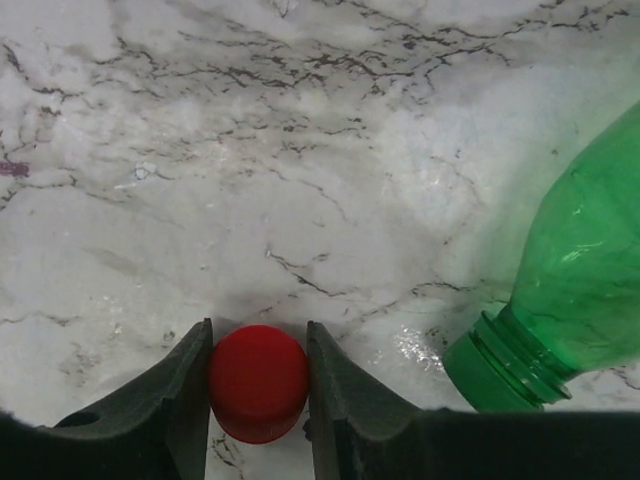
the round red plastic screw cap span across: 2.8 cm
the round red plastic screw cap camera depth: 12.8 cm
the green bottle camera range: 11.9 cm
